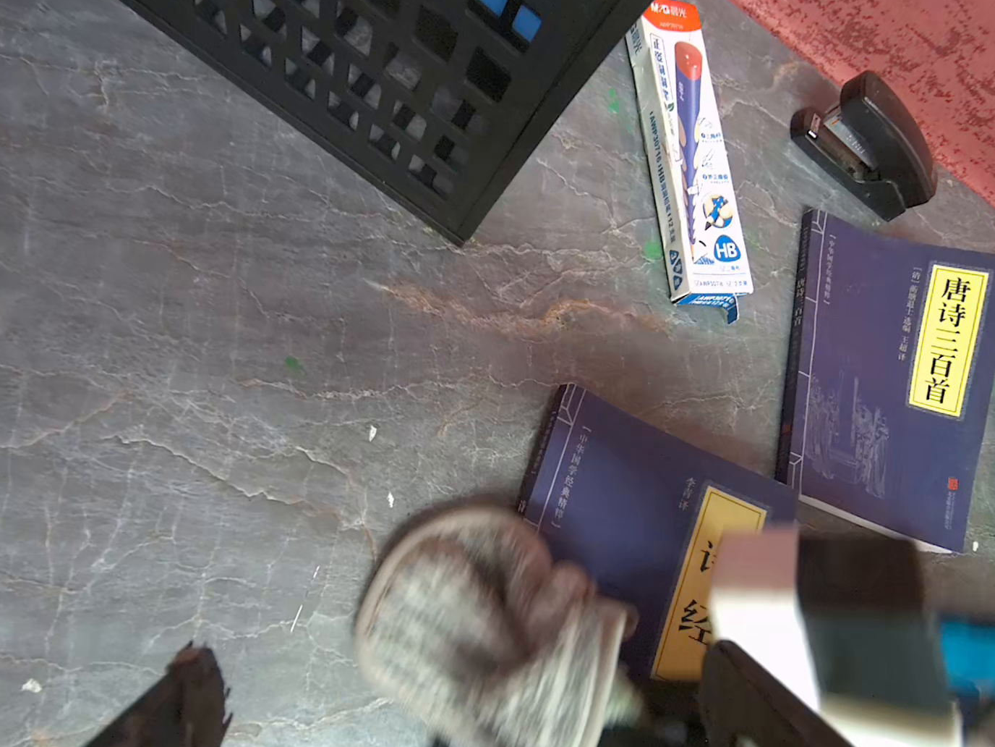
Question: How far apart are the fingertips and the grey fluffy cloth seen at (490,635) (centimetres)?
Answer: 10.1 centimeters

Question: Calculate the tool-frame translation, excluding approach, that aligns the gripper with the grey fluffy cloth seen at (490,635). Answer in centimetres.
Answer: Right: 1.1 centimeters and down: 7.5 centimeters

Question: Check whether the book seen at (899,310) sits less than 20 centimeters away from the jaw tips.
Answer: No

